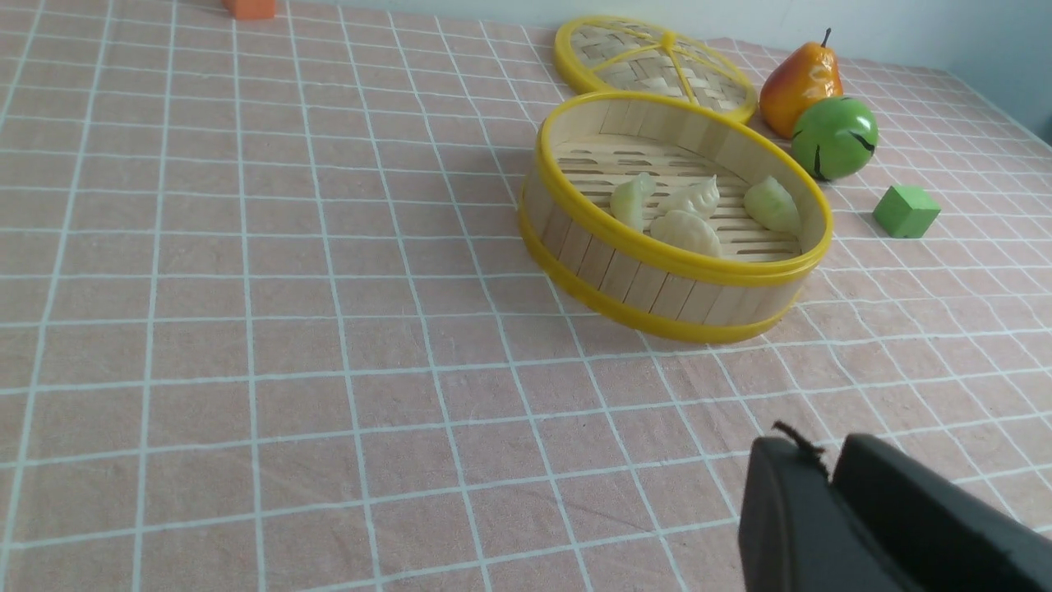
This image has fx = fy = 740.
How wide do my fingers need to spread to hold the green cube? A rough figure will do.
The green cube: about 5 cm.
